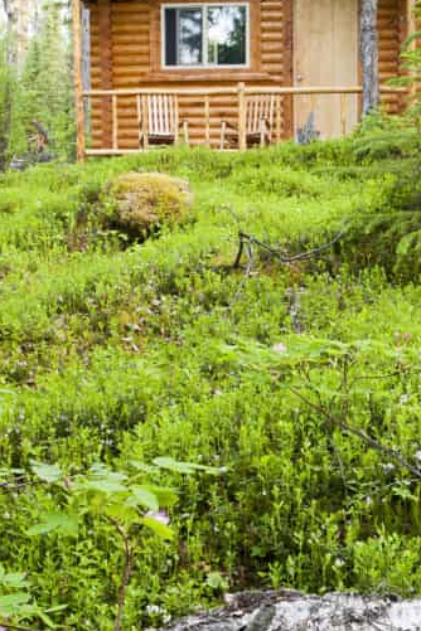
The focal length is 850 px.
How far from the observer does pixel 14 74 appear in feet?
105

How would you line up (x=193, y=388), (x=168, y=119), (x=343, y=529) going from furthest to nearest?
(x=168, y=119) > (x=193, y=388) > (x=343, y=529)

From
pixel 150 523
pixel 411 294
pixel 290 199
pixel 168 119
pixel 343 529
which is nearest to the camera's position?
pixel 150 523

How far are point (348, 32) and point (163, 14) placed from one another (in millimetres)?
3983

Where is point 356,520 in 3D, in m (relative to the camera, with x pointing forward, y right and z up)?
(3.37, 0.59, -0.83)

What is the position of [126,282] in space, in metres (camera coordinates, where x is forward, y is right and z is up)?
(7.23, -0.70, 0.27)

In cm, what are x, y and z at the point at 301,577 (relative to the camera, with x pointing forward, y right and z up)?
(327, 36, -102)

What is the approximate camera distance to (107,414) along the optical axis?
4717mm

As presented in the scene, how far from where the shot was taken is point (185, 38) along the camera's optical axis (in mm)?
18672

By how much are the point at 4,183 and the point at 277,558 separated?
11446 millimetres

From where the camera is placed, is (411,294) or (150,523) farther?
(411,294)

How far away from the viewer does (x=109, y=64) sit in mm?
18960

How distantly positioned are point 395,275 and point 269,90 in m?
9.50

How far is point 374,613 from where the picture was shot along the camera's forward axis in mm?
2673

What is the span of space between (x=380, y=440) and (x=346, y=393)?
298mm

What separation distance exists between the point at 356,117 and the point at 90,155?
5.57 m

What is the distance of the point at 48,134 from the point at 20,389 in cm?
3105

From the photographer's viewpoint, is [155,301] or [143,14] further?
[143,14]

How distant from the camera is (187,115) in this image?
60.7 ft

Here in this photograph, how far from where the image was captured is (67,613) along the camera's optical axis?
3218mm

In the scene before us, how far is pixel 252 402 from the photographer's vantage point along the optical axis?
4424 millimetres

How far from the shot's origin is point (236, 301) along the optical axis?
6651mm

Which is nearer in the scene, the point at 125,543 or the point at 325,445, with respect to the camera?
the point at 125,543
